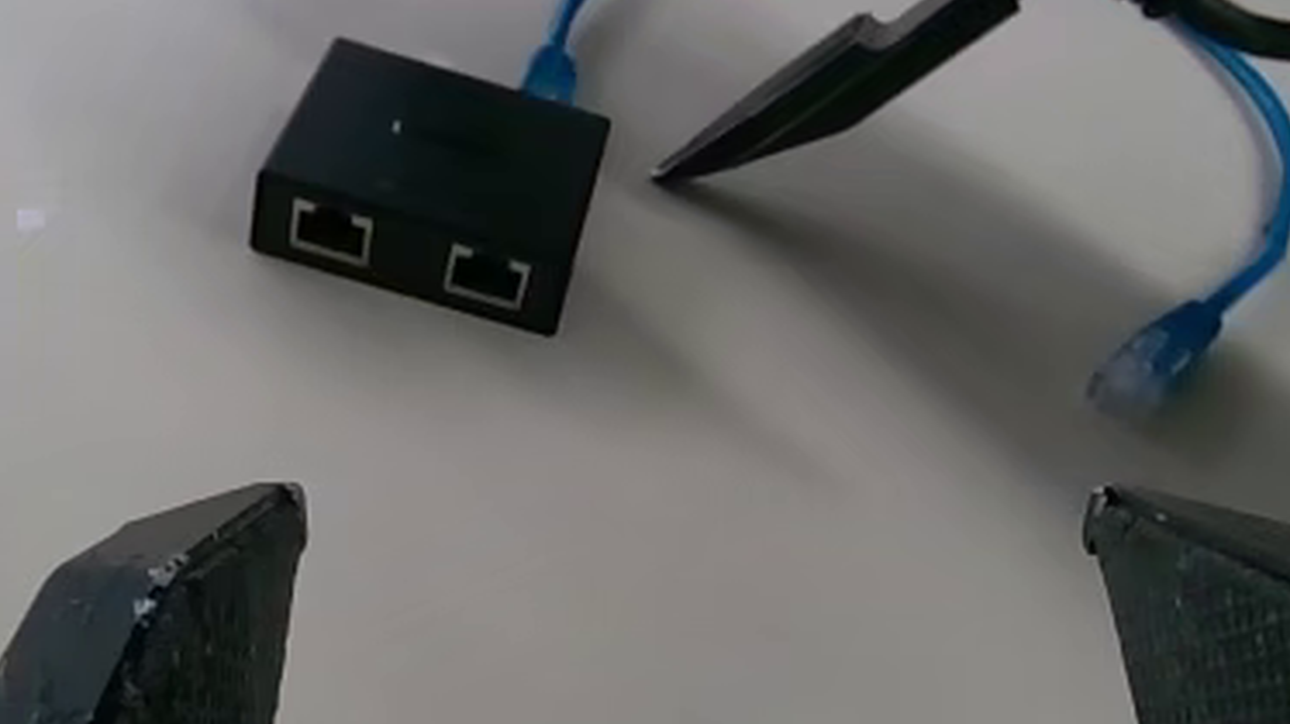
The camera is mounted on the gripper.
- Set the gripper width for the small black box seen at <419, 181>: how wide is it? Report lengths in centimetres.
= 5.3
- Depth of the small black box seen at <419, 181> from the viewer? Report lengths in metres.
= 0.230
